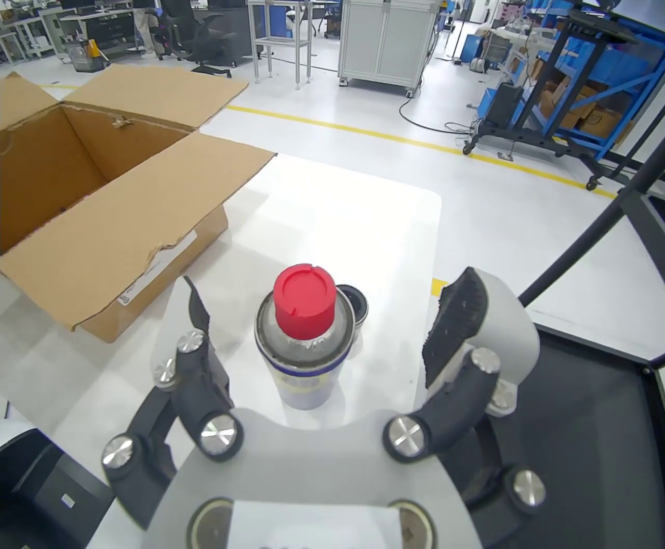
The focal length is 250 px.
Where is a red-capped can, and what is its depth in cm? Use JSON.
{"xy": [304, 332], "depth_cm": 12.9}
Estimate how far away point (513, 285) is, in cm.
118.7
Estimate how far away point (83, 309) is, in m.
0.15
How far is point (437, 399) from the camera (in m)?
0.07
